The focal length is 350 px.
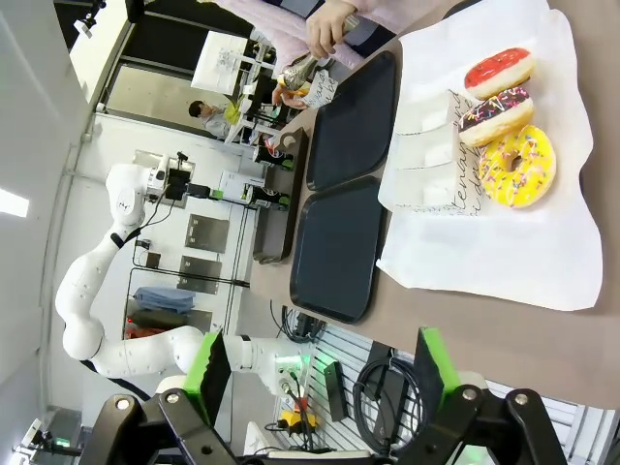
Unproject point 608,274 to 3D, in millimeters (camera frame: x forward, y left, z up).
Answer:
(232, -268, -32)

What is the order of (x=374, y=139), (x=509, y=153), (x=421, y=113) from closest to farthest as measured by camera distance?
1. (x=509, y=153)
2. (x=421, y=113)
3. (x=374, y=139)

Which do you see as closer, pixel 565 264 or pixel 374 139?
pixel 565 264

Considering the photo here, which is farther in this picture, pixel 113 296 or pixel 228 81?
pixel 113 296

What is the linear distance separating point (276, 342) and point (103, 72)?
3.934 meters

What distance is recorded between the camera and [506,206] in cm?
34.4

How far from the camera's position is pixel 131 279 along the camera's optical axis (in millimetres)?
3810

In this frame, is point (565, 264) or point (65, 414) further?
point (65, 414)

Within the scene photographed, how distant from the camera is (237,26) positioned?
3.957m

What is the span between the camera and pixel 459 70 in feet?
1.392

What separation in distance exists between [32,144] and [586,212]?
11.439 ft

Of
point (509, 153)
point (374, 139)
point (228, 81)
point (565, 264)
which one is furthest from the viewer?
point (228, 81)

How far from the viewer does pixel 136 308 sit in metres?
3.777

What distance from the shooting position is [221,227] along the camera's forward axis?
13.890 ft

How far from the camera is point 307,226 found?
851 mm

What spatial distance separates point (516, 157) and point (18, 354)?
4.108 metres

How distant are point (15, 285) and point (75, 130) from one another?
5.933 ft

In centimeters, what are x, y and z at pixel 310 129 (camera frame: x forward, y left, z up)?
(96.8, 0.0, 31.4)

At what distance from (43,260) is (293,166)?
357.9cm

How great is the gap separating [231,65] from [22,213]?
2.328 metres

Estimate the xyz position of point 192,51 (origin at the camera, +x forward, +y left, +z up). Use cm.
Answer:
(399.8, 156.4, 248.0)

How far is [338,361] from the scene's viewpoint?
0.887 meters

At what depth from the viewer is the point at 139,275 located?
12.646 ft
